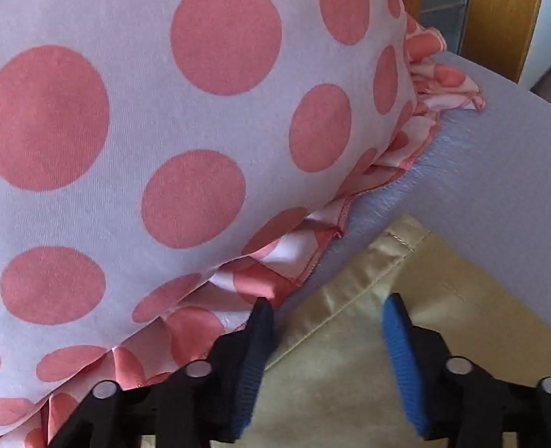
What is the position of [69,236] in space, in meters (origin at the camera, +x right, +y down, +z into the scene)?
(-0.054, 0.003, 0.073)

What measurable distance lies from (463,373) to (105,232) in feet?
0.32

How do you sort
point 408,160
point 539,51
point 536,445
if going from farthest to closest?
point 539,51 → point 408,160 → point 536,445

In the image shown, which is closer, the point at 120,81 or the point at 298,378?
the point at 120,81

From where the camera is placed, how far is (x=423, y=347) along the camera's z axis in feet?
0.26

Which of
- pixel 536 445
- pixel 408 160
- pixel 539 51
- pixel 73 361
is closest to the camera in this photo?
pixel 536 445

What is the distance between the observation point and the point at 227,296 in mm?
123

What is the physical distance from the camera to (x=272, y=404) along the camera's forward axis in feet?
0.32

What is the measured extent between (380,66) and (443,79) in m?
0.13

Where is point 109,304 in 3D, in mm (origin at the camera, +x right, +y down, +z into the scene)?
(-52, 24, 90)

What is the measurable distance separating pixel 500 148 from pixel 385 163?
87 mm

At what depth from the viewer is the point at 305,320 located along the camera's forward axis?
0.369ft

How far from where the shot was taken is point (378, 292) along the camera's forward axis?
0.11 meters

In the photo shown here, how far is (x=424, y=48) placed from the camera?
19.8cm

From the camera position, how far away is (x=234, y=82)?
80 mm

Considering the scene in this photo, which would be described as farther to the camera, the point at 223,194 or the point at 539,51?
the point at 539,51

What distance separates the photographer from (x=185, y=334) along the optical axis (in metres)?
0.12

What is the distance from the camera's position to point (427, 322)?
0.11 meters

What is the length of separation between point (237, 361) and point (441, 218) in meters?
0.11

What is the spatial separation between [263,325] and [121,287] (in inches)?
1.85

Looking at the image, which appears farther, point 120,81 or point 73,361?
point 73,361

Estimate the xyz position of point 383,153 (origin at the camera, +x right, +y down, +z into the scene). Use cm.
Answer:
(5.4, -3.6, 15.7)

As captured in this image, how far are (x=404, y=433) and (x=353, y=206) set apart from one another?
101 mm
